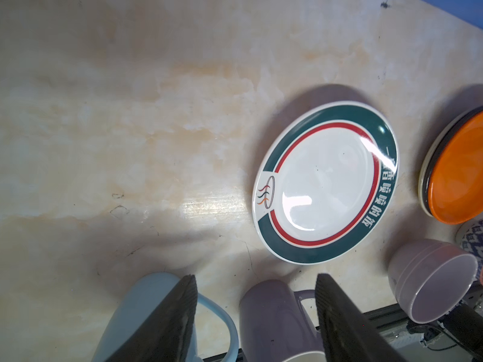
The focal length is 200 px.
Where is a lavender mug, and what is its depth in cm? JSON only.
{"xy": [280, 336], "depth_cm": 20.4}
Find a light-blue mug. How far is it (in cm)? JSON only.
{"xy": [147, 293], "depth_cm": 18.9}
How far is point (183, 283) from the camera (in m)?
0.084
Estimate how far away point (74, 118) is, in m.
0.153
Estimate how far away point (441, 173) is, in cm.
27.7
